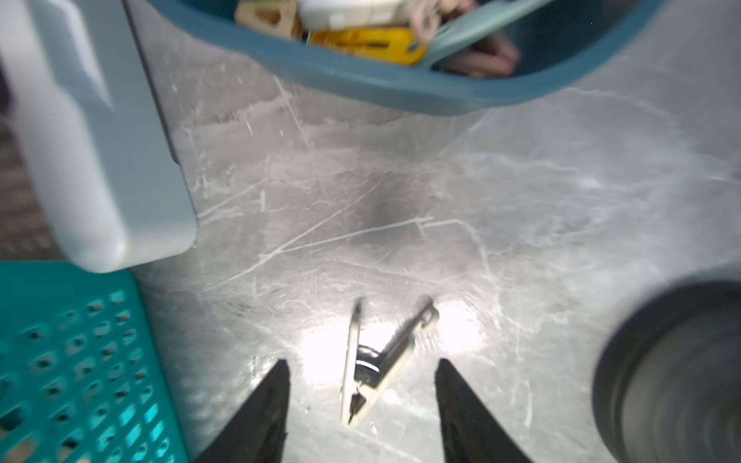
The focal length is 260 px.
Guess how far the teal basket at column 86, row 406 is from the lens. approximately 0.110 meters
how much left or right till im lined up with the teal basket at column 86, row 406 left by 0.118 meters
